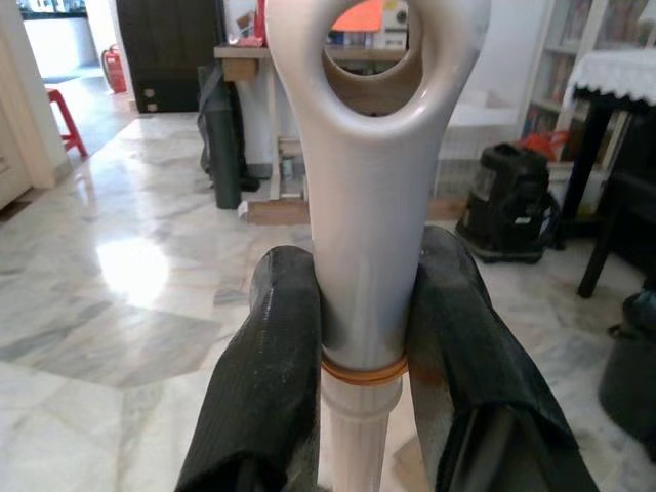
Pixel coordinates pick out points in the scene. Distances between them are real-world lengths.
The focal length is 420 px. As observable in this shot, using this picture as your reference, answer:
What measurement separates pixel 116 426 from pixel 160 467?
6.36 inches

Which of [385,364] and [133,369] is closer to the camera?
[385,364]

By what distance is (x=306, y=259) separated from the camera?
0.09 metres

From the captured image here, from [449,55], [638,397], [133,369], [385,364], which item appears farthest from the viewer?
[133,369]

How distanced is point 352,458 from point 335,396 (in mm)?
35

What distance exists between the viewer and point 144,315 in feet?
4.18

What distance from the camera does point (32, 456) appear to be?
0.89 m

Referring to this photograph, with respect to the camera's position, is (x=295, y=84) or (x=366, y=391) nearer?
(x=295, y=84)

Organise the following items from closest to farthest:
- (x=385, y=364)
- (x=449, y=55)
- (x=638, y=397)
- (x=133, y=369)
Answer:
(x=449, y=55) < (x=385, y=364) < (x=638, y=397) < (x=133, y=369)

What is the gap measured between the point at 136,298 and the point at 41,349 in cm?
28.6

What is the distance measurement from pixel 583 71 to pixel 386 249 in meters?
1.73

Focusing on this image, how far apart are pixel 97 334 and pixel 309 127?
4.423 feet

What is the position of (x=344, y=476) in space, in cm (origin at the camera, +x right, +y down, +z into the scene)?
(0.4, 7.4, 13.3)

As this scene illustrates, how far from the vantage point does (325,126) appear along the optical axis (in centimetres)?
6.2

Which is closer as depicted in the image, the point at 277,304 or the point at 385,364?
the point at 277,304

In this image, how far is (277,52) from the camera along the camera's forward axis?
61 millimetres

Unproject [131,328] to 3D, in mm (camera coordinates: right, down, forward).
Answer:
(-598, 243, 1224)

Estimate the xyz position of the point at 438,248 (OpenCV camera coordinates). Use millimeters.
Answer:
(24, 0, 94)

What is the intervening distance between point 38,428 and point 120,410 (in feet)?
0.56

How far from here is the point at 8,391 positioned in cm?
102.3

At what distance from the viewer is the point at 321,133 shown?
0.06 meters

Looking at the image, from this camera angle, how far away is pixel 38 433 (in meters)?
0.94

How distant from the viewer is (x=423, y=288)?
0.269 ft
